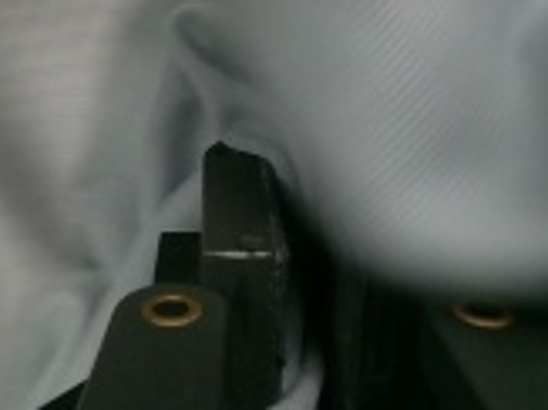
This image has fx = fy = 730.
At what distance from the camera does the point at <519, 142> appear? 83 mm
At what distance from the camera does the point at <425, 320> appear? 79 mm
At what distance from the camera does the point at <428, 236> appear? 82 mm
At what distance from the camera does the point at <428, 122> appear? 85 mm
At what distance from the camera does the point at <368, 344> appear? 85 mm
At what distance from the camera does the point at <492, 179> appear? 83 mm
